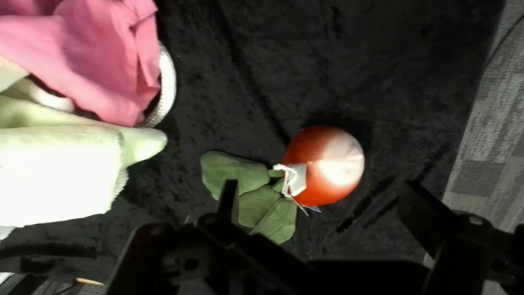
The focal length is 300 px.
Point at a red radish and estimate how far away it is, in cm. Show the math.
Pixel: (324, 148)
Edge pixels: (311, 126), (337, 201)
Span in the image = sqrt((337 - 311)**2 + (201 - 126)**2) = 79 px
Real span ~ 7.2 cm
Depth = focal length * real span / span in the image = 300 * 7.2 / 79 = 27.3 cm
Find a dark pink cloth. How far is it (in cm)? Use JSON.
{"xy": [82, 42], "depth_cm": 24.8}
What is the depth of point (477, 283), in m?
0.077
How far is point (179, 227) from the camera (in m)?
0.425
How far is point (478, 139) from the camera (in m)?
1.181
